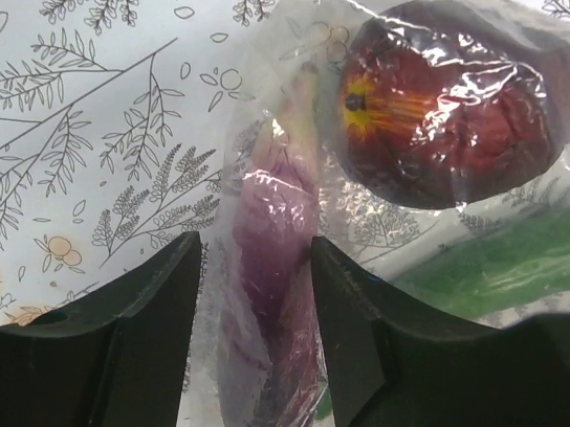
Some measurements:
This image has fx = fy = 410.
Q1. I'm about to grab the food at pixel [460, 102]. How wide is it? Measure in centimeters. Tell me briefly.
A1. Width-wise, the food at pixel [460, 102] comes in at 6.7 centimeters.

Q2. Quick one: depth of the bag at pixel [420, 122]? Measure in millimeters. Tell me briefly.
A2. The distance from the camera to the bag at pixel [420, 122] is 114 millimeters.

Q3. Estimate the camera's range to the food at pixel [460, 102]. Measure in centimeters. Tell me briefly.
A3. The camera is separated from the food at pixel [460, 102] by 11.2 centimeters.

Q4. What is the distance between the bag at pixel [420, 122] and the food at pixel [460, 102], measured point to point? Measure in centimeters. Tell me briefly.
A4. distance from the bag at pixel [420, 122] to the food at pixel [460, 102] is roughly 1.2 centimeters

